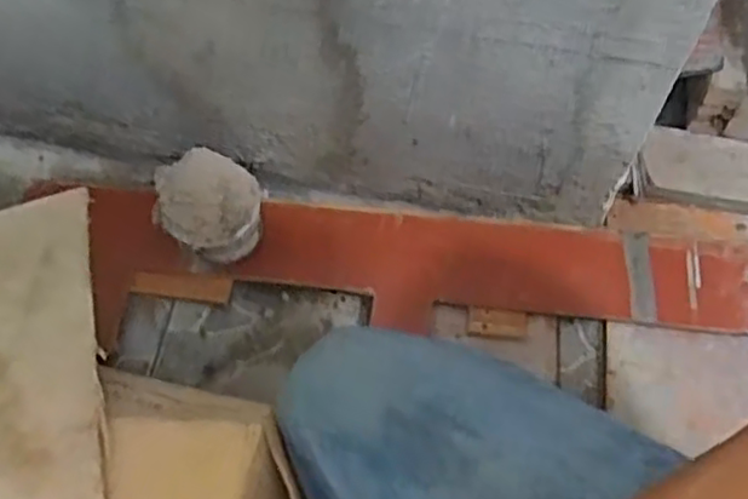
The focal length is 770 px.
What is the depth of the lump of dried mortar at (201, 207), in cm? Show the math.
Edges: (207, 148), (208, 263)
Physical size ≈ 11.3 cm
Size in pixels = √((208 − 207)² + (263 − 148)²) = 115 px
Depth = focal length × physical size / size in pixels = 770 × 11.3 / 115 = 75.7 cm
